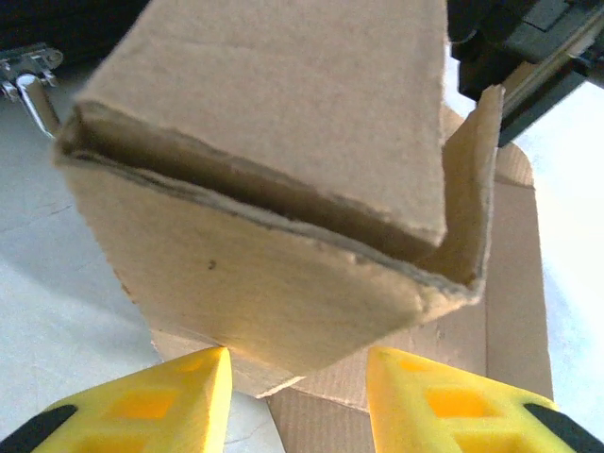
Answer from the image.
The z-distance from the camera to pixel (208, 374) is 3.0 inches.
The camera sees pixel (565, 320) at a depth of 10.9 inches.
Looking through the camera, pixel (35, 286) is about 5.9 inches away.
